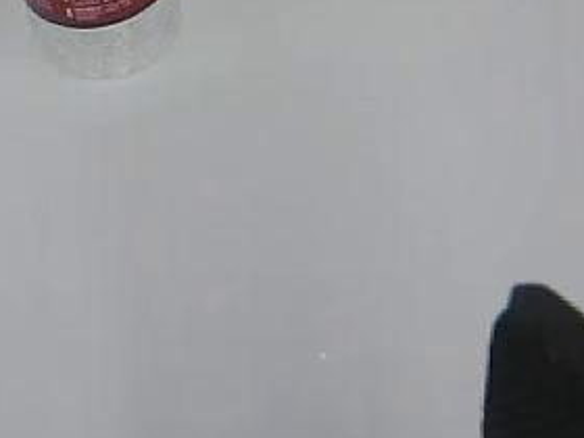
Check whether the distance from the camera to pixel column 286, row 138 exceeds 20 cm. Yes.
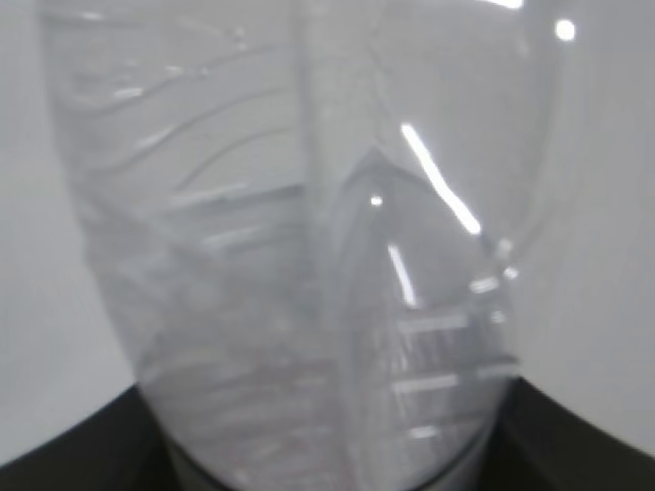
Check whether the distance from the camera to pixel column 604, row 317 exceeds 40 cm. No.
